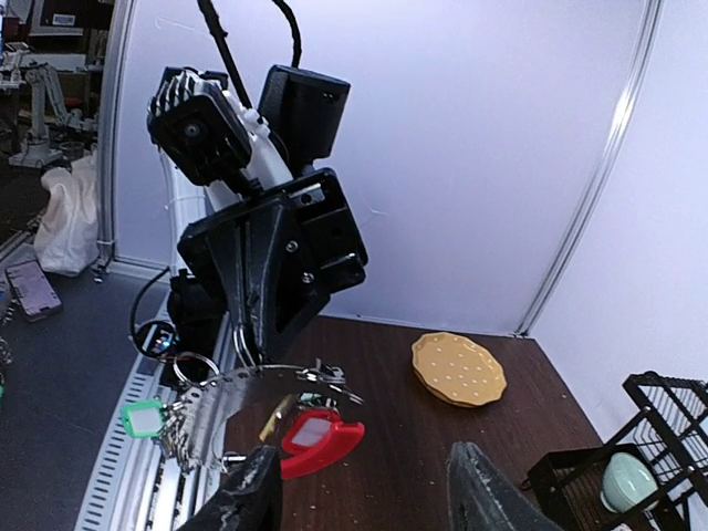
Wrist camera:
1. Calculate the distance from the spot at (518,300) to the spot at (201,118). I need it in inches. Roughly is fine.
35 in.
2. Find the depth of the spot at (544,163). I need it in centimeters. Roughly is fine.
72 cm.
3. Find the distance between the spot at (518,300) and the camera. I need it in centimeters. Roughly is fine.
89 cm.
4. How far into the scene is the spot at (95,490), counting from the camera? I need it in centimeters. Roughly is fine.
30 cm.
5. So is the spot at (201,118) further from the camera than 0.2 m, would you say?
No.
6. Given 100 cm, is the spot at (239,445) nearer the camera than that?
Yes.
